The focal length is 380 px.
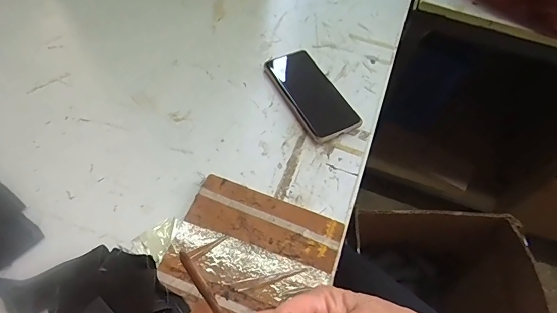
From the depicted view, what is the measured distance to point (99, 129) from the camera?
502mm

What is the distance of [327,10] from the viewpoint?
67.2 cm

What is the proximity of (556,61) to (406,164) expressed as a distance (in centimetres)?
54.3

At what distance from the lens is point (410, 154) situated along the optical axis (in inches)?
46.10

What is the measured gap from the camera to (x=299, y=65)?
590 mm

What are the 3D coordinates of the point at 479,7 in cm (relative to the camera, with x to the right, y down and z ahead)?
(35.2, -26.0, 68.7)

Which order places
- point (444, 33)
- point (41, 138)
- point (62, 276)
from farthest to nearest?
point (444, 33) > point (41, 138) > point (62, 276)

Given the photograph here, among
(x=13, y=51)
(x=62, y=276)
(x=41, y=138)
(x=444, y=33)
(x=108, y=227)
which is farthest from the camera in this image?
(x=444, y=33)

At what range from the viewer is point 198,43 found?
60.7cm

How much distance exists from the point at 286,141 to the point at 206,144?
10.8 cm

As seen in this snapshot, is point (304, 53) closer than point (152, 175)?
No

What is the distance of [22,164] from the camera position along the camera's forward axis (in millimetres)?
468

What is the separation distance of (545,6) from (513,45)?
80mm

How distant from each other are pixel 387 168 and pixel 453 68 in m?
0.449

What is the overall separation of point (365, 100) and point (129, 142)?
1.114 ft

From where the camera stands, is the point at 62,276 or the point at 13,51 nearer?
the point at 62,276

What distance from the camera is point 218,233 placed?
427 mm

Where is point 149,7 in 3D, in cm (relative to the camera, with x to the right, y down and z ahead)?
(-21.7, -25.0, 64.3)

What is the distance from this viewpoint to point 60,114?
0.513m

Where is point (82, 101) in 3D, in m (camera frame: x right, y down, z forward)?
(-0.274, -0.077, 0.526)

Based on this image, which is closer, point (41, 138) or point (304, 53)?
point (41, 138)

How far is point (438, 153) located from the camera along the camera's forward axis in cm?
112.1

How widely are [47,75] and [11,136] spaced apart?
0.111 m
